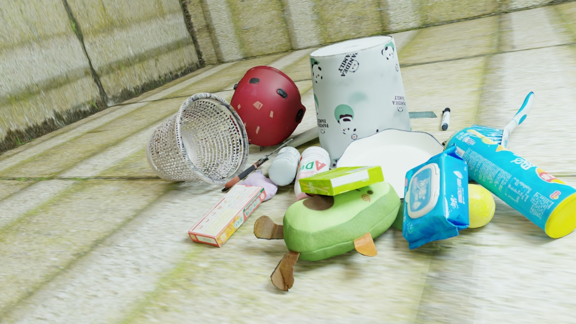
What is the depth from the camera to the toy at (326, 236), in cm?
64.8
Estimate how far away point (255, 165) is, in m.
0.941
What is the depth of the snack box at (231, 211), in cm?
80.8
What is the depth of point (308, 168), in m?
0.803
